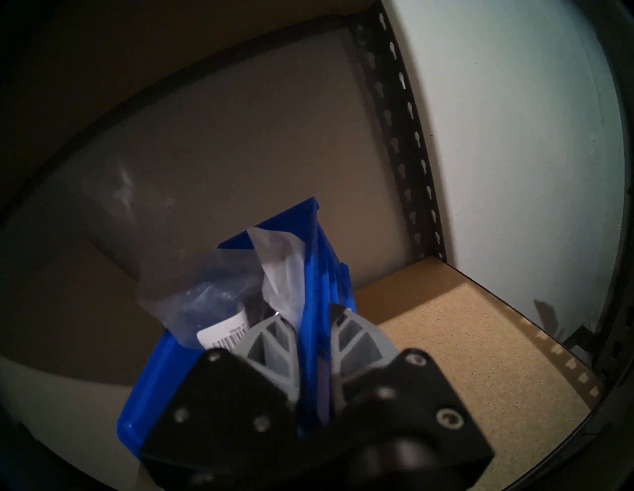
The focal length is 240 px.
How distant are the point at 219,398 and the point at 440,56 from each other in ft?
1.487

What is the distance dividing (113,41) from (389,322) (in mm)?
389

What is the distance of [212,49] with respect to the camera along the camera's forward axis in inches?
8.51

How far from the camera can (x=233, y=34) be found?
0.203m

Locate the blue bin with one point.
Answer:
[319, 247]

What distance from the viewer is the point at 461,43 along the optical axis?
11.83 inches

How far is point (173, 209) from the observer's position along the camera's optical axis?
0.304 m

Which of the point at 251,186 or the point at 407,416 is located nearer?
the point at 407,416

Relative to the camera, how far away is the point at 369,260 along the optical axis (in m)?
0.394

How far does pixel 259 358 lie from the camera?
0.292ft

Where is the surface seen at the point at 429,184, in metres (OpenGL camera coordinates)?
(0.160, 0.083, -0.327)

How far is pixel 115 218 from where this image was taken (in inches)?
11.39

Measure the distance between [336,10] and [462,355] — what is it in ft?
1.298

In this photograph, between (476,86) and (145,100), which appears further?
(476,86)

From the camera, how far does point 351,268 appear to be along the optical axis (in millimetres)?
393

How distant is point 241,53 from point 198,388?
0.322 meters

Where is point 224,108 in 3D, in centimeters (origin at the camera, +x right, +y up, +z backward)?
(-10.9, 16.5, -27.4)

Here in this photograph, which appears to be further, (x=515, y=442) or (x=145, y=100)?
(x=145, y=100)
